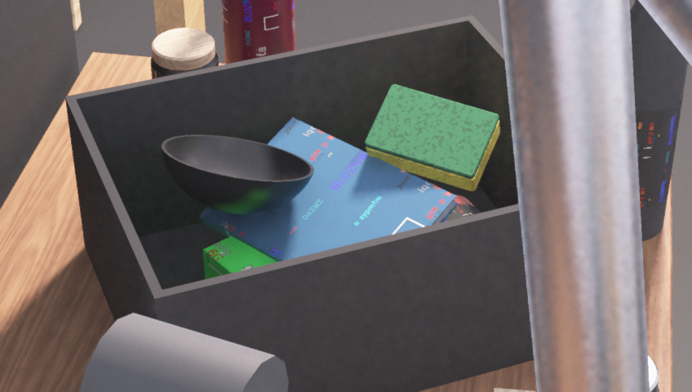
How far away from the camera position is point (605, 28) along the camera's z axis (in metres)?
0.812

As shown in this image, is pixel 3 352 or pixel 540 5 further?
pixel 3 352

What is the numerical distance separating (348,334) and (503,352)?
157mm

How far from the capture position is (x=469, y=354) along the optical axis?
4.264ft

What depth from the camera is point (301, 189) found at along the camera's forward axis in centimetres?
131.5

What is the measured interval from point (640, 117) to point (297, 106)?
1.054ft

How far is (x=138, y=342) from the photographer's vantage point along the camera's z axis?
781 millimetres

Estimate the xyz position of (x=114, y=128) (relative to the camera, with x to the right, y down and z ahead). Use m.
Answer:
(-0.211, -0.061, 1.393)

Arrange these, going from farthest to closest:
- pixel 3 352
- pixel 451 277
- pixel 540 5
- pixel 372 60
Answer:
pixel 372 60 > pixel 3 352 > pixel 451 277 > pixel 540 5

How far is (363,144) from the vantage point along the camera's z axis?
1509 mm

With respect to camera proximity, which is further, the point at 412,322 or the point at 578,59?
the point at 412,322

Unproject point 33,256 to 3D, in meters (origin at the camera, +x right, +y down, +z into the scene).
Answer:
(-0.297, 0.058, 1.452)

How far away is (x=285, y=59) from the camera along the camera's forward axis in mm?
1419

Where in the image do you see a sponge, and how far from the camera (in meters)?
[433, 137], 1.346 meters

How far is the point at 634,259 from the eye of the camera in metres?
0.893

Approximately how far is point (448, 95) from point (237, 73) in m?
0.228

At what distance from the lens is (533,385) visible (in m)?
1.307

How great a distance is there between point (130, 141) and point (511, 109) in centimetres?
61.7
